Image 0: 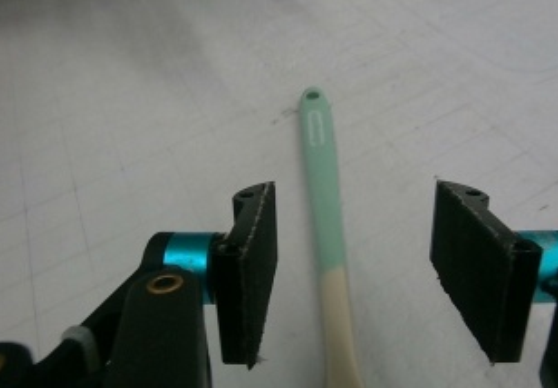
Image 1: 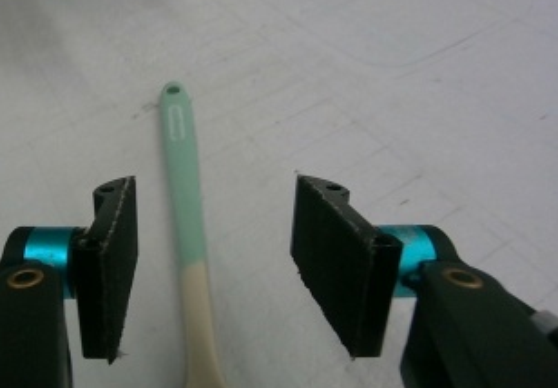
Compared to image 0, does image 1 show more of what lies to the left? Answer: No.
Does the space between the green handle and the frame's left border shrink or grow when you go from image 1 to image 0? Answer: Grow.
